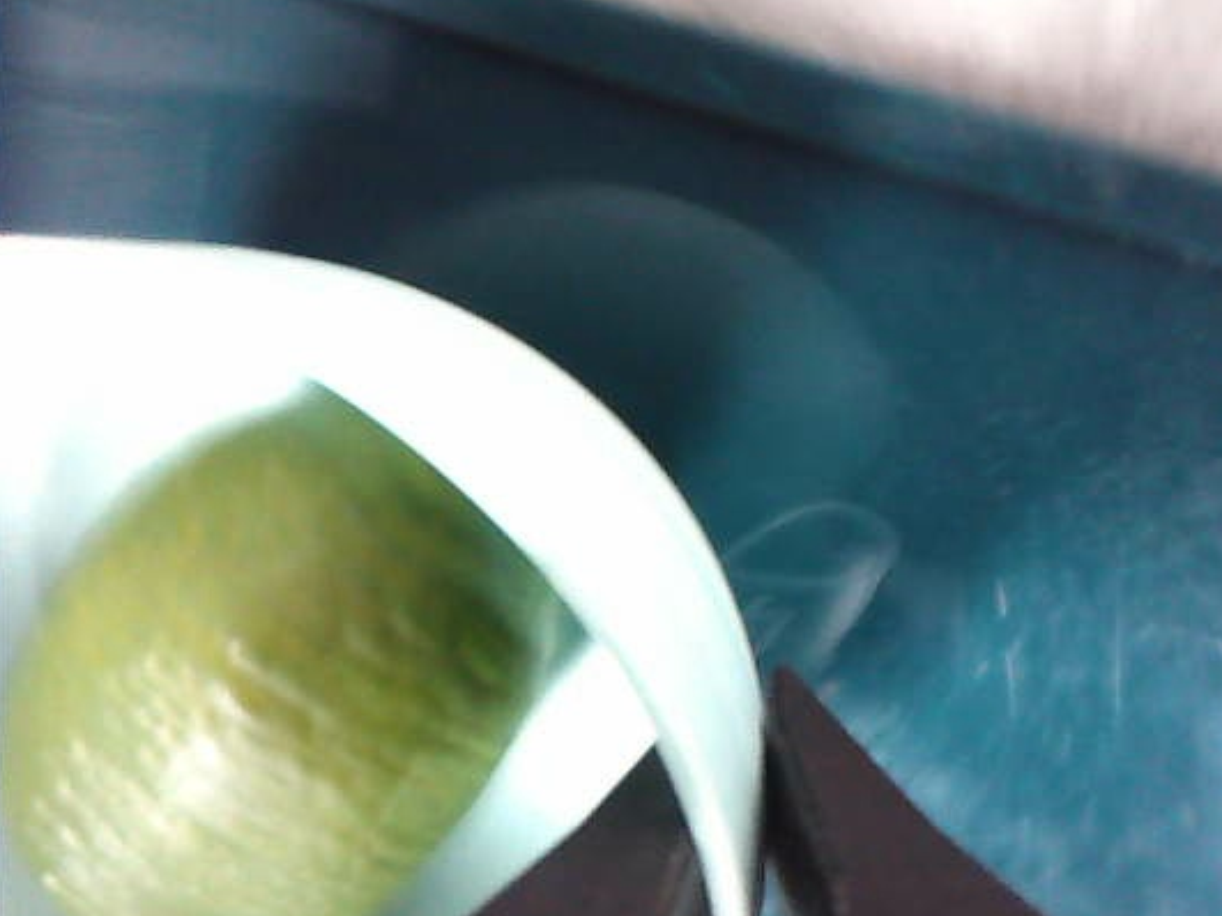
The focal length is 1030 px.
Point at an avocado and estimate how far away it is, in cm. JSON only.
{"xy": [249, 714], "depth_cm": 10.4}
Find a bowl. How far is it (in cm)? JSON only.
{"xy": [569, 482], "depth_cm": 10.3}
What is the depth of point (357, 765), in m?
0.108
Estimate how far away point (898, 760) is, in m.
0.159
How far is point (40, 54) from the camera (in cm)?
15.9
